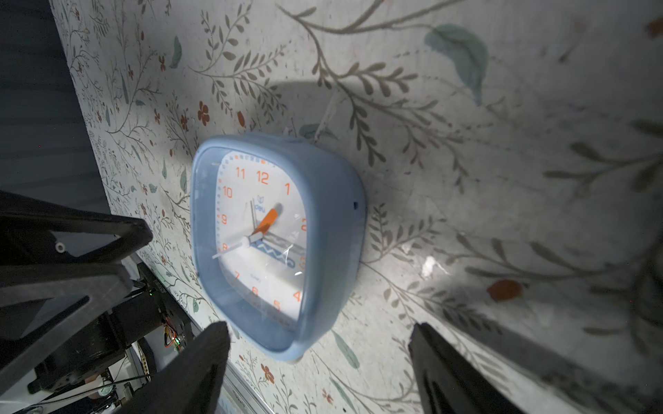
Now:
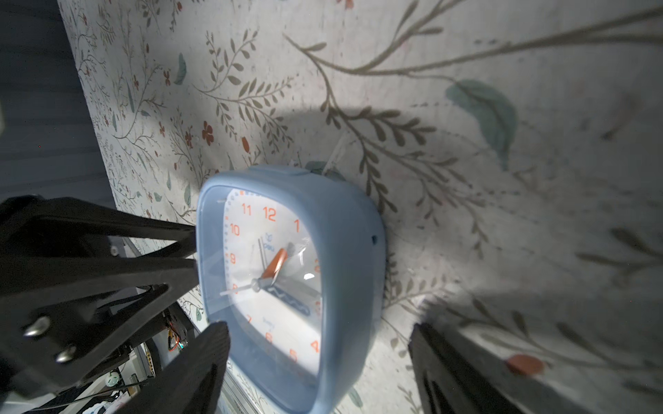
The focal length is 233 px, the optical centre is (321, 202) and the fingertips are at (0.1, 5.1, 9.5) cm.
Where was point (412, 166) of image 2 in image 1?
[398, 114]
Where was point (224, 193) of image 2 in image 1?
[219, 156]
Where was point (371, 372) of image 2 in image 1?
[366, 328]
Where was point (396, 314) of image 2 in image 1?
[388, 264]
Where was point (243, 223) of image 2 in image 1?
[236, 186]
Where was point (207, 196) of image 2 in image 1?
[202, 158]
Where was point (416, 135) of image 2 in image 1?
[400, 84]
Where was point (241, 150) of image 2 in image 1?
[237, 125]
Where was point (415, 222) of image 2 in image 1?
[402, 169]
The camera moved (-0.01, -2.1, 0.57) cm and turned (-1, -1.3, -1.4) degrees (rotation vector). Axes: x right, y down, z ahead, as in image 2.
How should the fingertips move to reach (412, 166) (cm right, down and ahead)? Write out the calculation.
Match in image 1: (398, 114)
Lens distortion: small
With the camera's turn undone = (398, 114) rotated by (1, 1.3, 1.4) degrees = (407, 111)
Shift in y = 111 - 166 = -55 px
Pixels from centre = 111 - 202 = -91 px
Depth = (focal length · move down - pixels from centre · move ahead) / shift = (233 · (-2.1) - (-91) · 0.57) / (-55) = (-489.3 - (-51.87)) / (-55) = -437.43 / (-55) = 8.0 cm
Right of the camera = (x - centre x) · depth / focal length = (412 - 321) · 8.0 / 233 = 3.1 cm
Down from the camera = (y - centre y) · depth / focal length = (166 - 202) · 8.0 / 233 = -1.2 cm
From the fingertips = (right, down, depth) - fingertips = (3.1, -1.2, 8.0) - (0.1, 5.1, 9.5) = (3.0, -6.3, -1.5) cm
Between the fingers? no
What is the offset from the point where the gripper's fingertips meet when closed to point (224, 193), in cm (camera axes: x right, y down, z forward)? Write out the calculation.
Match in image 1: (219, 156)
Lens distortion: small
With the camera's turn undone = (219, 156) rotated by (1, 1.3, 1.4) degrees = (226, 150)
Shift in y = 150 - 193 = -43 px
Pixels from centre = 150 - 202 = -52 px
Depth = (focal length · move down - pixels from centre · move ahead) / shift = (233 · (-2.1) - (-52) · 0.57) / (-43) = (-489.3 - (-29.64)) / (-43) = -459.66 / (-43) = 10.7 cm
Right of the camera = (x - centre x) · depth / focal length = (224 - 321) · 10.7 / 233 = -4.5 cm
Down from the camera = (y - centre y) · depth / focal length = (193 - 202) · 10.7 / 233 = -0.4 cm
From the fingertips = (right, down, depth) - fingertips = (-4.5, -0.4, 10.7) - (0.1, 5.1, 9.5) = (-4.6, -5.5, 1.2) cm
Between the fingers? no
